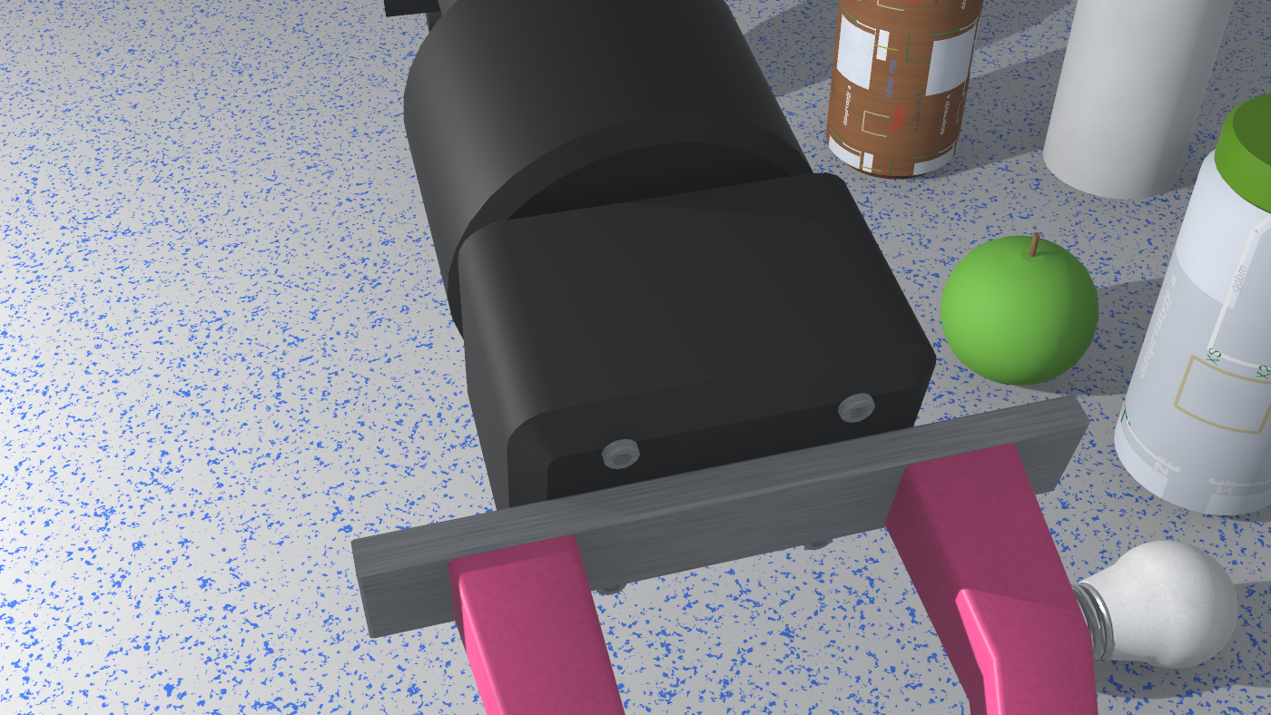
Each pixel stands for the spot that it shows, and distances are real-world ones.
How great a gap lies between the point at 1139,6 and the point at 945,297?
165mm

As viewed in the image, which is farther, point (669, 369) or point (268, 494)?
point (268, 494)

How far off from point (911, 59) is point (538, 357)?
467 mm

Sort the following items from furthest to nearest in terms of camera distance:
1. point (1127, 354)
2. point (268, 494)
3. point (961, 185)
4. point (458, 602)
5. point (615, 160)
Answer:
point (961, 185)
point (1127, 354)
point (268, 494)
point (615, 160)
point (458, 602)

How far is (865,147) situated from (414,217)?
219mm

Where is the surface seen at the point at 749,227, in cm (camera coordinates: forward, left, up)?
(20.0, -1.7, 1.9)

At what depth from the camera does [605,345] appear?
0.184 meters

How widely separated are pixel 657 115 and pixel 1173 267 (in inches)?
12.37

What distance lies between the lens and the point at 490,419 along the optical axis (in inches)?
7.69

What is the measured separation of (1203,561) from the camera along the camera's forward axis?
0.429 meters

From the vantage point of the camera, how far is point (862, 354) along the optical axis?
0.608ft

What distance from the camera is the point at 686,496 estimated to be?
18.5 cm

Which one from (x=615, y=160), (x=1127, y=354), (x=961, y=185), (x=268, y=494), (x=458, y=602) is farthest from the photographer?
(x=961, y=185)

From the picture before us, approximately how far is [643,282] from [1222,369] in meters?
0.323

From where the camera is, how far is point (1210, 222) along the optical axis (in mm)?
428

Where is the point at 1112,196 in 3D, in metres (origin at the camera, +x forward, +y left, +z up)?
(0.644, -0.229, 0.077)

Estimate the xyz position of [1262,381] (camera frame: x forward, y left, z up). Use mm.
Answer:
(444, -208, -8)

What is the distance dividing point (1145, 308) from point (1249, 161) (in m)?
0.182

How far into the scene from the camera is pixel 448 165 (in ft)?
0.710

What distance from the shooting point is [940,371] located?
556mm

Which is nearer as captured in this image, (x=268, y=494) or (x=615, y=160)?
(x=615, y=160)

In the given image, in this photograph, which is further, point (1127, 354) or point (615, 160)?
point (1127, 354)

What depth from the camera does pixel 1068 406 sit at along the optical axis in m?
0.199
